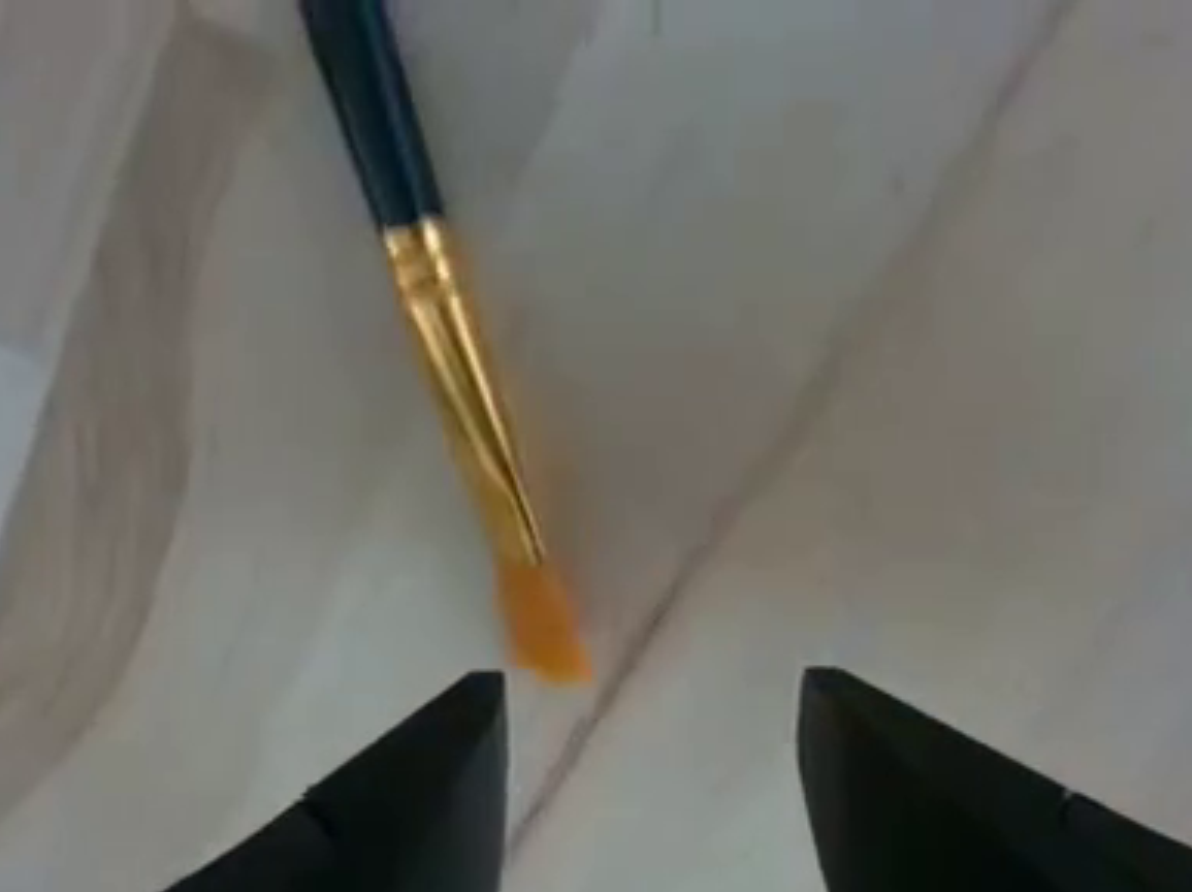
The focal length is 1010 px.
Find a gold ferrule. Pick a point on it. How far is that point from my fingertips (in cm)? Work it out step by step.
Where the fingertips would meet: at (678, 718), depth: about 10.9 cm
Gold ferrule: at (438, 305), depth: about 12.0 cm
Forward = object depth - fingertip depth = 12.0 - 10.9 = 1.1 cm
Right of the fingertips: about -2.7 cm
Down from the fingertips: about -4.7 cm
Straight-line distance = sqrt(forward^2 + right^2 + down^2) = sqrt(1.1^2 + (-2.7)^2 + (-4.7)^2) = 5.5 cm
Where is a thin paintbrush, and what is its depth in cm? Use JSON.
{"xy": [546, 636], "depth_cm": 13.2}
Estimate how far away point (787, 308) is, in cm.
11.6
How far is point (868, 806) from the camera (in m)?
0.086
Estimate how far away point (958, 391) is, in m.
0.118
